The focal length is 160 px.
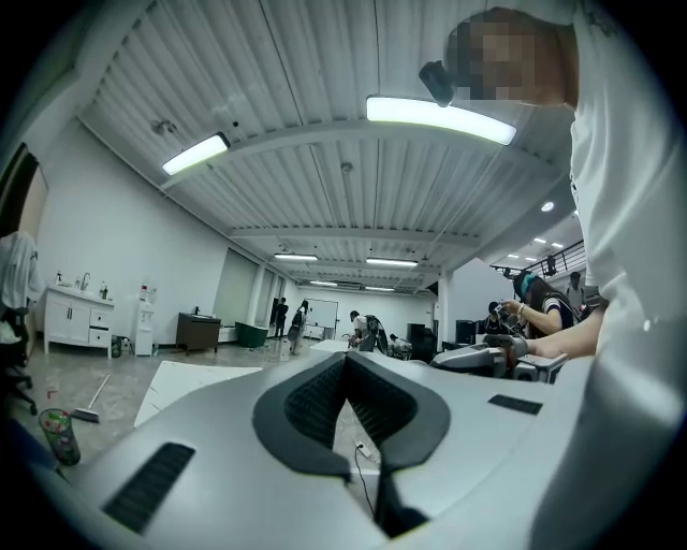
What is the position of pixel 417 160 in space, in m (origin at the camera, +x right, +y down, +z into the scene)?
(0.859, -1.327, 1.585)

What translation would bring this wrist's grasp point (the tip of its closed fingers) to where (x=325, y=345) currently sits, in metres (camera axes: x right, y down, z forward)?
(-0.432, 1.640, 3.488)

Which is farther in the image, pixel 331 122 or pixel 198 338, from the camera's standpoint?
pixel 198 338

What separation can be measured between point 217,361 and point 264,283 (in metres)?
3.313

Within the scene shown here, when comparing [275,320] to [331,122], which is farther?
[275,320]

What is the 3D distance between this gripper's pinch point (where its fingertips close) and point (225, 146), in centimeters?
201.6

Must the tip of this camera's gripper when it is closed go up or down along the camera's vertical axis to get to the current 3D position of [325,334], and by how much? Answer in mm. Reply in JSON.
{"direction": "down", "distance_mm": 2038}

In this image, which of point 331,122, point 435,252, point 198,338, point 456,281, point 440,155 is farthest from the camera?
point 456,281

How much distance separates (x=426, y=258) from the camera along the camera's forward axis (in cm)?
340.4

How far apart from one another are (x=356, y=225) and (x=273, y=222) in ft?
5.995

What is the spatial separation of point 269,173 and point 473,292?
6.001 metres

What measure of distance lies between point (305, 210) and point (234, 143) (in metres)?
1.565

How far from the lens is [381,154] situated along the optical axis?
159.0cm

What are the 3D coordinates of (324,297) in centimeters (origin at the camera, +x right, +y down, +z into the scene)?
(-67.6, 84.0, 564.6)

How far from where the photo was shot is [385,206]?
8.181ft

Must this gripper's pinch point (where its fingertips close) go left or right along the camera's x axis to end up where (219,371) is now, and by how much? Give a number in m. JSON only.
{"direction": "left", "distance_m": 0.851}

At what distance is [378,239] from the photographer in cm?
307.7

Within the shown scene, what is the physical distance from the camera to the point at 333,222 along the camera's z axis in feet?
10.227

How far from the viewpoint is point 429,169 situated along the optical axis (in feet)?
5.427

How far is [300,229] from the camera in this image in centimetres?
335.3

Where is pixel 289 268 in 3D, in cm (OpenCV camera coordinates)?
(-188.5, -18.2, 542.8)

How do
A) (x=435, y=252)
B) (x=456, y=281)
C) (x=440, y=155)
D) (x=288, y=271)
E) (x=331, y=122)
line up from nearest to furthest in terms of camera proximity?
(x=331, y=122), (x=440, y=155), (x=435, y=252), (x=456, y=281), (x=288, y=271)

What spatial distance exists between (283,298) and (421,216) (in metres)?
4.819

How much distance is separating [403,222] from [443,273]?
260.3cm

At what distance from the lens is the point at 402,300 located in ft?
17.961

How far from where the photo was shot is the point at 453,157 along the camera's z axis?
141.3 centimetres

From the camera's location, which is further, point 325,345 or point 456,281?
point 456,281
